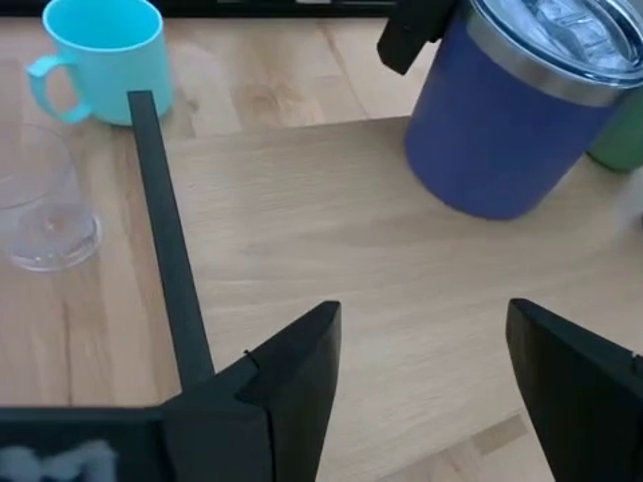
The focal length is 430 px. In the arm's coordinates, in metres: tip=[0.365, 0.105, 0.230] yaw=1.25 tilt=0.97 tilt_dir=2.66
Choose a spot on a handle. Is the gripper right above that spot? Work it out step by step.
Handle: pixel (47, 62)
Where the gripper would land: (353, 407)
Offset right in the image ≈ -0.242 m
Offset up in the image ≈ 0.256 m
Image right, in the arm's axes = (cos(yaw), sin(yaw)) = (cos(1.25), sin(1.25)) = (0.315, 0.949)
Image up, in the arm's axes = (-sin(yaw), cos(yaw)) = (-0.949, 0.315)
Move = offset right × image right + offset up × image up = -0.242 × (0.315, 0.949) + 0.256 × (-0.949, 0.315) = (-0.319, -0.149) m
Target = tip + move = (0.365, 0.105) + (-0.319, -0.149) = (0.046, -0.044) m
Length of the move = √((-0.319)² + (-0.149)²) = 0.352 m
Lined up (within 0.02 m)? 0.352 ≥ 0.02, so no
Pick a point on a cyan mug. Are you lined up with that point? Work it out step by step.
Cyan mug: pixel (106, 32)
Where the gripper would land: (353, 407)
Offset right in the image ≈ -0.224 m
Offset up in the image ≈ 0.323 m
Image right, in the arm's axes = (cos(yaw), sin(yaw)) = (cos(1.25), sin(1.25)) = (0.315, 0.949)
Image up, in the arm's axes = (-sin(yaw), cos(yaw)) = (-0.949, 0.315)
Move = offset right × image right + offset up × image up = -0.224 × (0.315, 0.949) + 0.323 × (-0.949, 0.315) = (-0.377, -0.111) m
Target = tip + move = (0.365, 0.105) + (-0.377, -0.111) = (-0.012, -0.006) m
Length of the move = √((-0.377)² + (-0.111)²) = 0.393 m
Lined up (within 0.02 m)? 0.393 ≥ 0.02, so no
